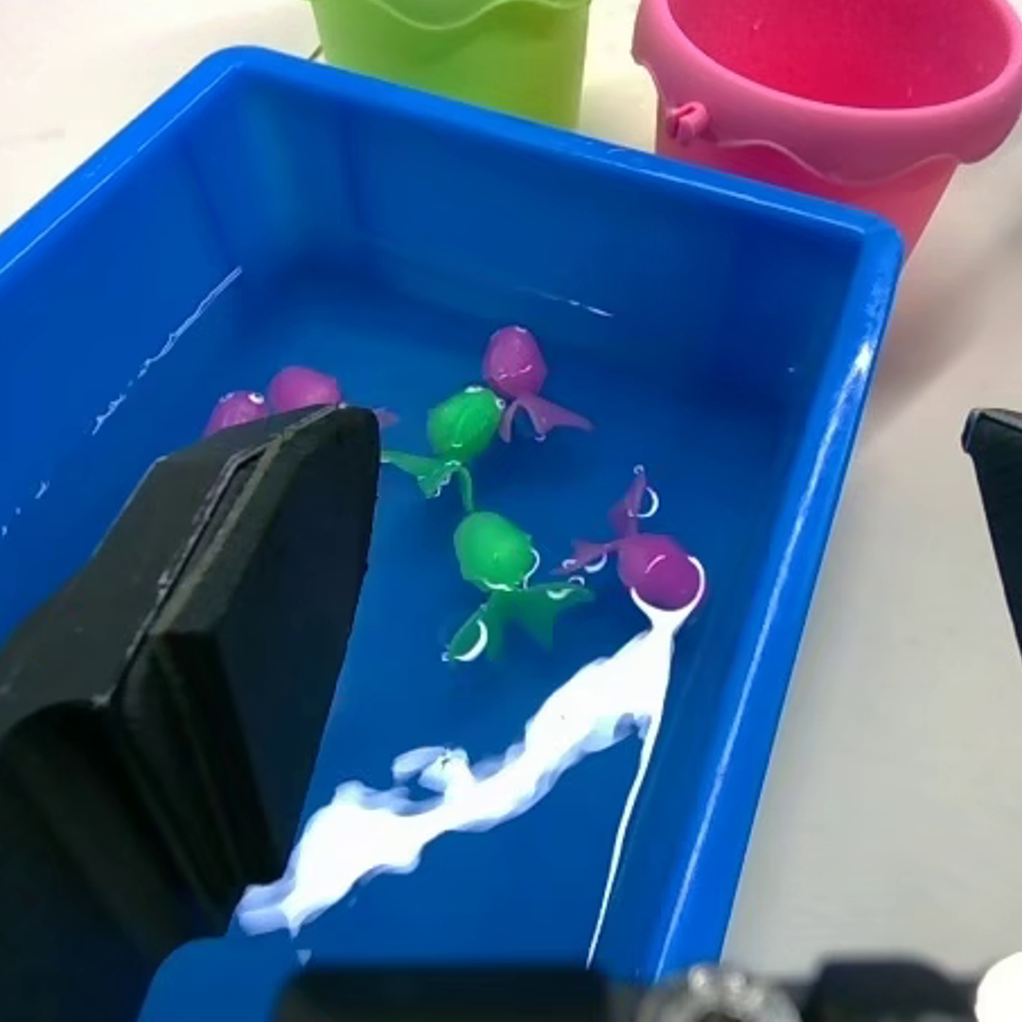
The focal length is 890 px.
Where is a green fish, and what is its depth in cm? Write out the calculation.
Pixel: (497, 558)
Edges: (478, 586), (591, 593)
Size in pixels = sqrt((591 - 478)^2 + (593 - 586)^2) = 113 px
Real size ≈ 2.8 cm
Distance = focal length * real size / size in pixels = 890 * 2.8 / 113 = 22.1 cm
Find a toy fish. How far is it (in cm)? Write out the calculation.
Pixel: (517, 368)
Edges: (516, 324), (546, 433)
Size in pixels = sqrt((546 - 516)^2 + (433 - 324)^2) = 113 px
Real size ≈ 3.3 cm
Distance = focal length * real size / size in pixels = 890 * 3.3 / 113 = 26.0 cm
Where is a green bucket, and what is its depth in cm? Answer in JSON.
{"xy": [472, 19], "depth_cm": 26.4}
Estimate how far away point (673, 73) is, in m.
0.24
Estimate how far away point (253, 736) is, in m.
0.06
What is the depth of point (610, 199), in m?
0.23
